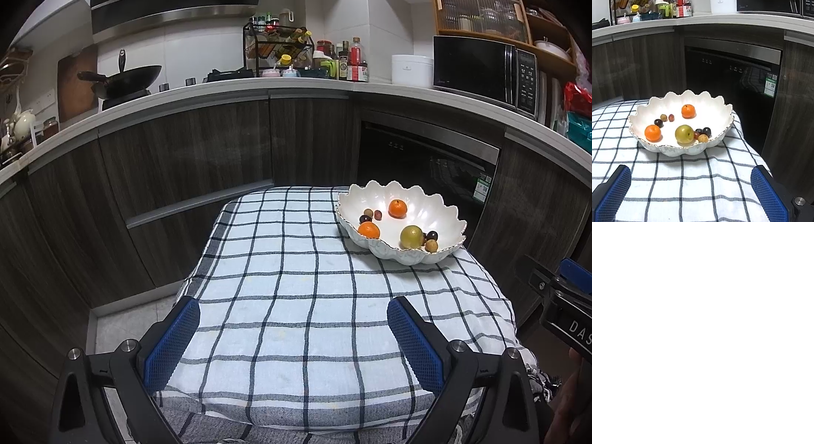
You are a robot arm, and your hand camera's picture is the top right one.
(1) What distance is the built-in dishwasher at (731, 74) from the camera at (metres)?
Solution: 0.704 metres
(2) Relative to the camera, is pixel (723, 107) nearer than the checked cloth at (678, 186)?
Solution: no
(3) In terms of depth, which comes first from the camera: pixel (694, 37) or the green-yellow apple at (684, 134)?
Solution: the green-yellow apple at (684, 134)
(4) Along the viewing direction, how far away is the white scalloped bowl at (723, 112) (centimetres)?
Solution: 47.1 centimetres
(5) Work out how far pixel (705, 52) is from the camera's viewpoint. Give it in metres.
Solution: 0.789 metres
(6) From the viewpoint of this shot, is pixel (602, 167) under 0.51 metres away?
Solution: yes
